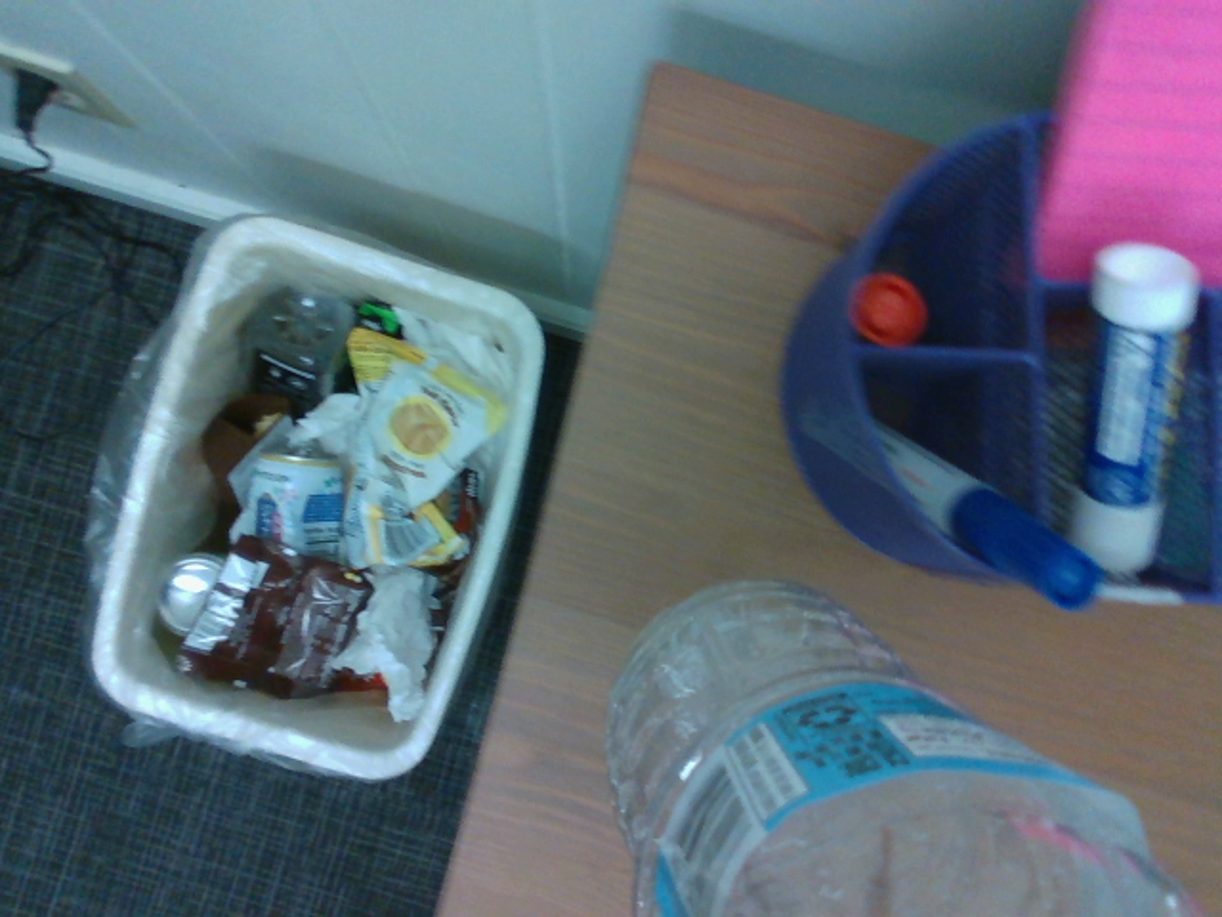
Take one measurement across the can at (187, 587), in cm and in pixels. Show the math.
Real size ≈ 5.1 cm
Opposite edges: (167, 627), (205, 552)
Size in the image = √((205 - 167)² + (627 - 552)²) = 84 px
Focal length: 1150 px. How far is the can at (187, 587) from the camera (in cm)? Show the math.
Distance from the camera = focal length · real size / size in the image = 1150 · 5.1 / 84 = 69.8 cm
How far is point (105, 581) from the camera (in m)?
0.716
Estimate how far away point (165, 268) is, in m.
1.048
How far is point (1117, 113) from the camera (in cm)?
27.3
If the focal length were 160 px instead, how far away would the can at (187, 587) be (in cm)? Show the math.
Distance from the camera = focal length · real size / size in the image = 160 · 5.1 / 84 = 9.7 cm
